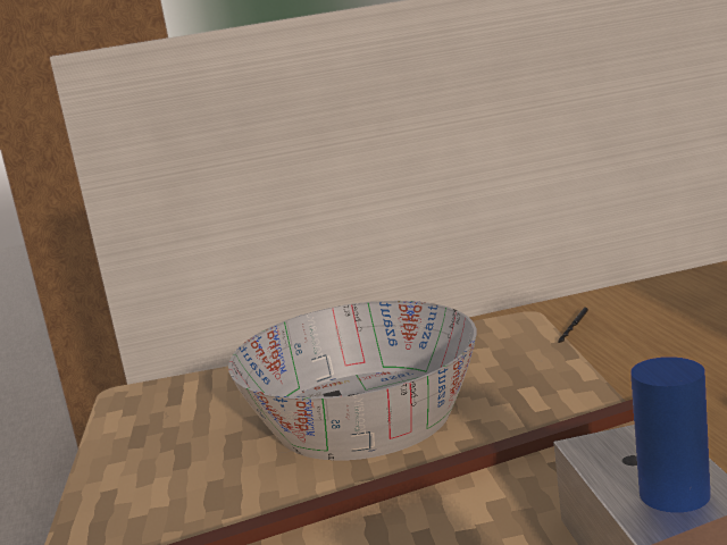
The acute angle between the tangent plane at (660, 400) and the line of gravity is 0 degrees.
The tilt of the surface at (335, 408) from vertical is 19 degrees.
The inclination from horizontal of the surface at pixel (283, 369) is 65 degrees.
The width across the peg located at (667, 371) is 2.4 cm.
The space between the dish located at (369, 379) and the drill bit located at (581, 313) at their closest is 7.8 cm.
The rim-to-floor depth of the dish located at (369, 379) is 3.8 cm.
